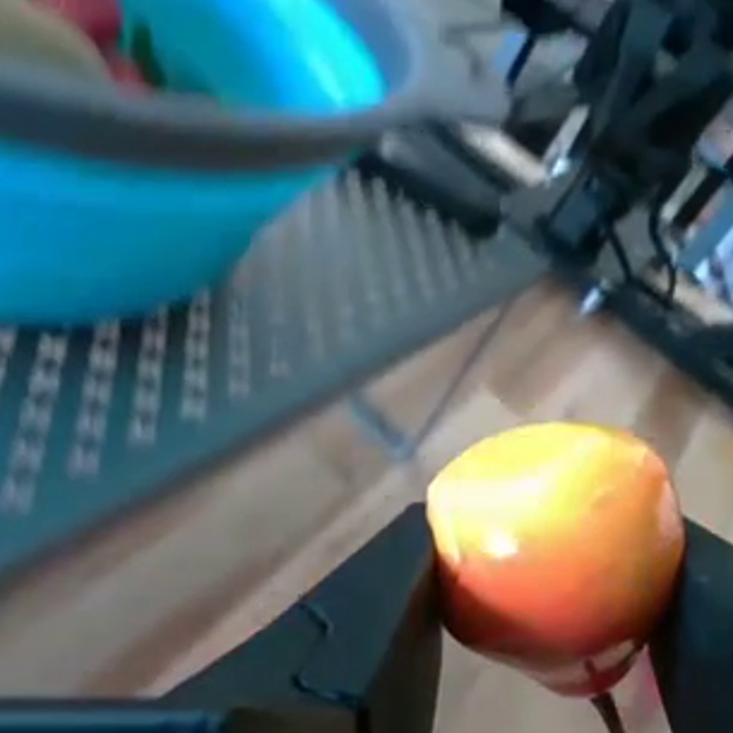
<question>Does the small orange fruit at pixel x=553, y=508 fit in 1.2cm of space side to side?
1: No
2: Yes</question>
<answer>1</answer>
<question>How far away from the viewer does the small orange fruit at pixel x=553, y=508 sit?
1: 31cm
2: 8cm
3: 16cm</question>
<answer>2</answer>
